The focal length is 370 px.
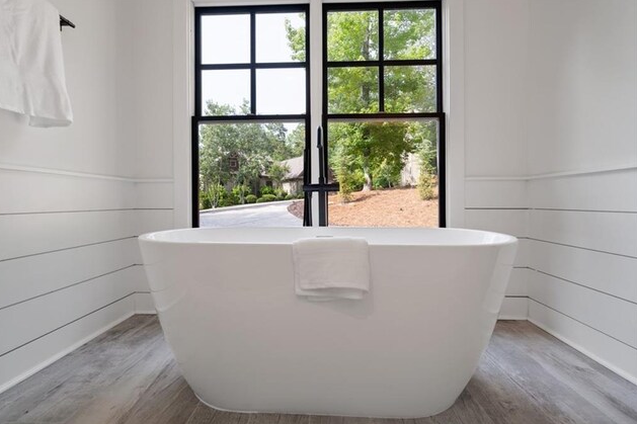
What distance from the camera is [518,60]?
2391 mm

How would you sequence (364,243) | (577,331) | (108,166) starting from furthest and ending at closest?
(108,166), (577,331), (364,243)

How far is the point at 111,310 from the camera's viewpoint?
7.54 feet

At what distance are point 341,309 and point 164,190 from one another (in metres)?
1.79

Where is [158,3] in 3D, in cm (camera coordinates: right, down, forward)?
(-108, -141, 248)

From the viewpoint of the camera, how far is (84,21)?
2131 millimetres

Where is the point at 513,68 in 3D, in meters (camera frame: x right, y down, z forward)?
(1.27, -0.93, 2.39)

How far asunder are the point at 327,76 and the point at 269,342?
193cm

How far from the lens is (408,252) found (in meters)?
1.18

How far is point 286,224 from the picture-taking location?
8.62ft

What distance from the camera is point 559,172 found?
2.11 metres

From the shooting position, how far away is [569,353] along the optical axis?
1.87m

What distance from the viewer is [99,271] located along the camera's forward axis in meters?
2.20

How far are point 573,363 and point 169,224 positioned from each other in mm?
2441

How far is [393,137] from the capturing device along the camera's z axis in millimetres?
2550

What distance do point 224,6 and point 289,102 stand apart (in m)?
0.83

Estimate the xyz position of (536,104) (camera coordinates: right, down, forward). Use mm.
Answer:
(1376, -678, 2331)

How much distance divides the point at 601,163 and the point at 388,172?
1160 mm

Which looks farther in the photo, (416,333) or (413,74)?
(413,74)

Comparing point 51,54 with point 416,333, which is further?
point 51,54

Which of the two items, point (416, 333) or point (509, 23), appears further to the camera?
point (509, 23)

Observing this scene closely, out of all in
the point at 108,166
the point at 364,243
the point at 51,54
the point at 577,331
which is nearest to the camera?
the point at 364,243

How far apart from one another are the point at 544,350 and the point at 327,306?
54.9 inches
